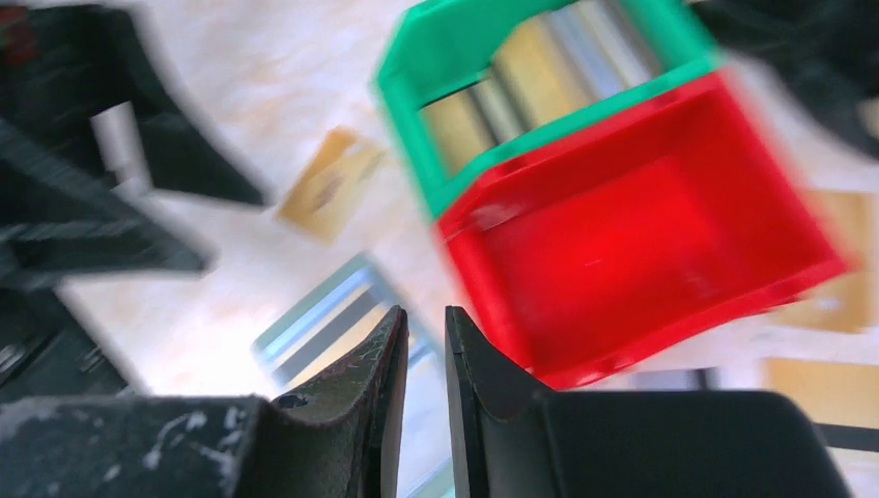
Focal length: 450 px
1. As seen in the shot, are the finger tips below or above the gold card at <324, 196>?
Below.
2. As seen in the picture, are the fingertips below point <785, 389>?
No.
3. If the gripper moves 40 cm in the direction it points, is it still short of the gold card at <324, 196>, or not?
No.
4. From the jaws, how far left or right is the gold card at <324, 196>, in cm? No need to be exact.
Left: 8 cm.
